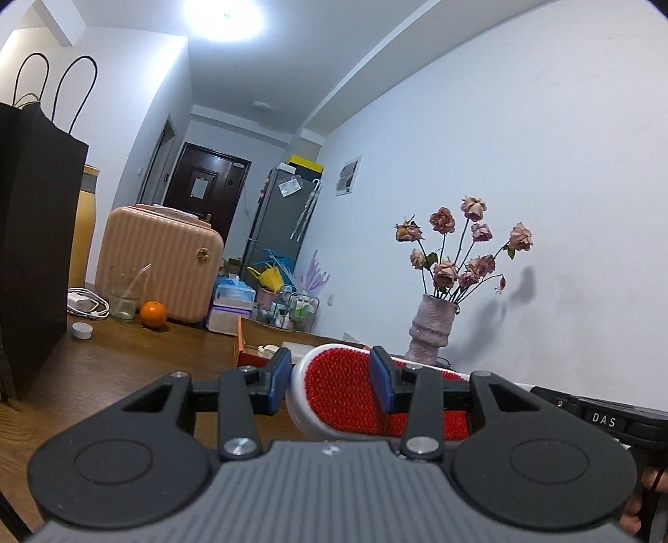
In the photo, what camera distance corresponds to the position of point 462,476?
0.047 m

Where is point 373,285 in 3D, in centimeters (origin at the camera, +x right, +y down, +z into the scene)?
(23.8, 4.0, 181.8)

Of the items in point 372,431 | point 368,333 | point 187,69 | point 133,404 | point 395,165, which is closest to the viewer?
point 133,404

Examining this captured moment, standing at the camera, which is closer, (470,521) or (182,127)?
(470,521)

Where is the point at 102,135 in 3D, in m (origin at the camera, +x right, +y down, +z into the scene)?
(-2.122, -1.321, 2.060)

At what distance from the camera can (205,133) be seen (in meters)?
4.334

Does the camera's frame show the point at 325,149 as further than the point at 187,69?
Yes

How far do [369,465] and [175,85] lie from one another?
12.472 feet

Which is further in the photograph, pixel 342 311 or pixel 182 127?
pixel 182 127

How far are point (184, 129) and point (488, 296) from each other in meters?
4.796

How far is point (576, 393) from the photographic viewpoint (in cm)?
61.0

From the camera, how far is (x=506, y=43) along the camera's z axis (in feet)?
3.514

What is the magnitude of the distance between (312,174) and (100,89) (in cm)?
257.7

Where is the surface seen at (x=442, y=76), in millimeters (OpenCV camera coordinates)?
(697, -1287, 1598)

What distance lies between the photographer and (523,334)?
0.844 m

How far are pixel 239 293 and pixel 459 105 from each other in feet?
4.837

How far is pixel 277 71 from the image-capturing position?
2.705 meters

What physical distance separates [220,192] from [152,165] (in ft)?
4.475

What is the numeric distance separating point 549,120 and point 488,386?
124.5 centimetres

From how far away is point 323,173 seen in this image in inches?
135.69

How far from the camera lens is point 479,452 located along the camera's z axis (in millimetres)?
53

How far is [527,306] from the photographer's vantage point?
2.821 feet

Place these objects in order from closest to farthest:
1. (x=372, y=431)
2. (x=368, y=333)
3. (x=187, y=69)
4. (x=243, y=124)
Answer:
1. (x=372, y=431)
2. (x=368, y=333)
3. (x=187, y=69)
4. (x=243, y=124)
